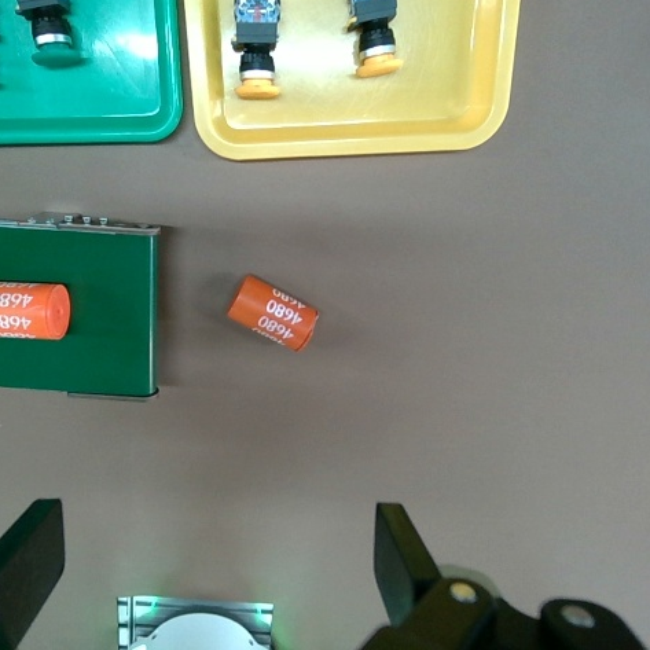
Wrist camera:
The TCP must translate sideways to align with the orange cylinder at pixel (3, 309), by 20 centimetres left.
In gripper coordinates, the offset from the fingertips to the yellow tray at pixel (443, 101) is 18 centimetres right, 22 centimetres up and 33 centimetres forward.
The approach-axis offset between the TCP and the orange cylinder at pixel (3, 309) is 28 centimetres.
